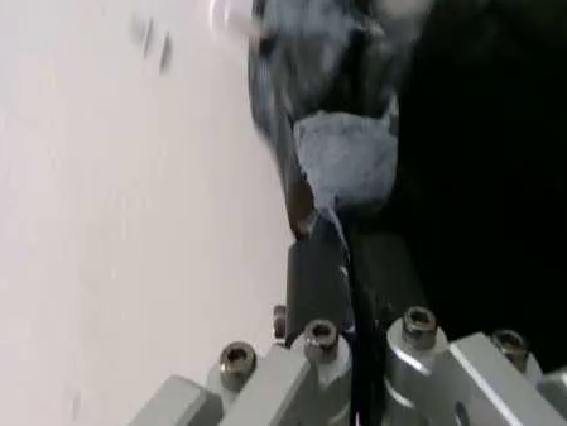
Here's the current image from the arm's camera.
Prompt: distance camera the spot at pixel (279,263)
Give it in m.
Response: Approx. 0.239 m.

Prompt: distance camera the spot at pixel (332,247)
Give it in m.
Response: Approx. 0.120 m.

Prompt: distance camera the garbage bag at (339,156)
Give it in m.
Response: Approx. 0.127 m.

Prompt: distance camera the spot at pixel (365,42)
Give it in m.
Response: Approx. 0.141 m.

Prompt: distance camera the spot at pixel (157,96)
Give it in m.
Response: Approx. 0.244 m.

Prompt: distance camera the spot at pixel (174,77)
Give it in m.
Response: Approx. 0.234 m.

